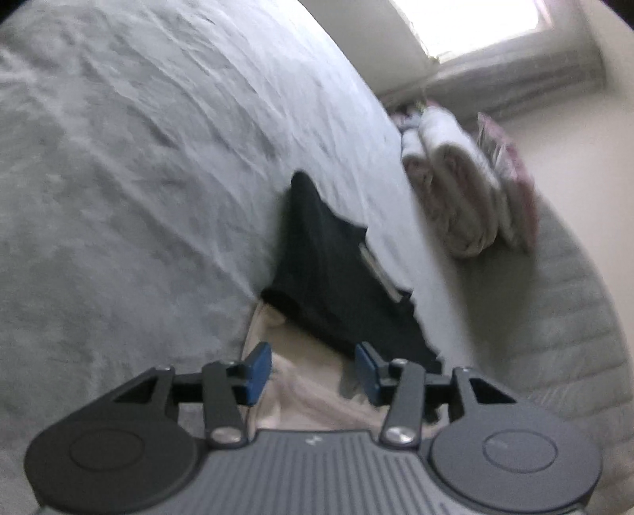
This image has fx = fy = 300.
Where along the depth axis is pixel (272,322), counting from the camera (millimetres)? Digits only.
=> 202
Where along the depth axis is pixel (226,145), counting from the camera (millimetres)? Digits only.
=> 228
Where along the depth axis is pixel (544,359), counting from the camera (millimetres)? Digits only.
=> 780
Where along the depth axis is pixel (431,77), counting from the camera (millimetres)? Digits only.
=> 1758
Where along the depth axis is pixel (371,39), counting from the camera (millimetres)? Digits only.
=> 1680
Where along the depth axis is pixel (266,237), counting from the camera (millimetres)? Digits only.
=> 235
